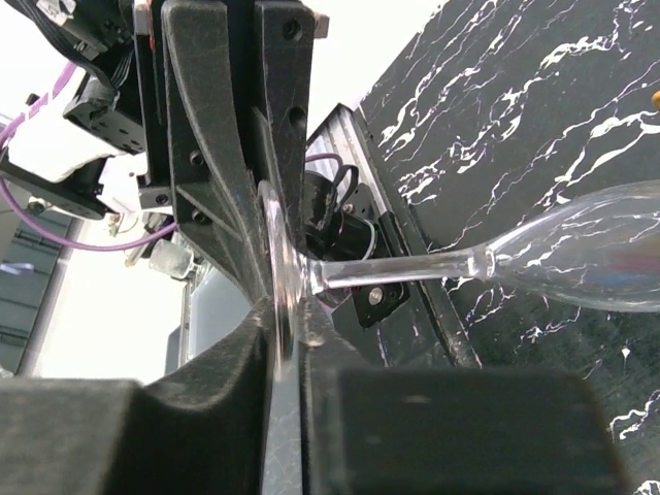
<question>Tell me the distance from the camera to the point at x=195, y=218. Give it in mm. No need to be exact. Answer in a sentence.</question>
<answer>In this image, the depth of the point at x=195, y=218 is roughly 206 millimetres.</answer>
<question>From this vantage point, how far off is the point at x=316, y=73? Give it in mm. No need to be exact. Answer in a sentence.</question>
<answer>Looking through the camera, the point at x=316, y=73 is about 693 millimetres away.</answer>
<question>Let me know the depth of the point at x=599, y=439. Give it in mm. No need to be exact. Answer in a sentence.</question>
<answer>The z-distance from the camera to the point at x=599, y=439 is 31 millimetres.</answer>
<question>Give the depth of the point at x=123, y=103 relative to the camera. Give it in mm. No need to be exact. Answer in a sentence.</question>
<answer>By my estimate, the point at x=123, y=103 is 271 millimetres from the camera.</answer>
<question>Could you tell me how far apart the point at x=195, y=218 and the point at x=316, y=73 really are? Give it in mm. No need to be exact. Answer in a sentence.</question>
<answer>A straight line from the point at x=195, y=218 to the point at x=316, y=73 would be 552 millimetres long.</answer>
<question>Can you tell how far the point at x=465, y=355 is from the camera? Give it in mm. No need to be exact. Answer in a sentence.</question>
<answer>Relative to the camera, the point at x=465, y=355 sits at a depth of 389 millimetres.</answer>
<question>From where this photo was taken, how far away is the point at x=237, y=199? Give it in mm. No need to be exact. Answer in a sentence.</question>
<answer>The image puts the point at x=237, y=199 at a depth of 166 millimetres.</answer>
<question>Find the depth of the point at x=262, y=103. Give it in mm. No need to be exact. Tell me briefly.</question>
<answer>The point at x=262, y=103 is at a depth of 174 millimetres.</answer>
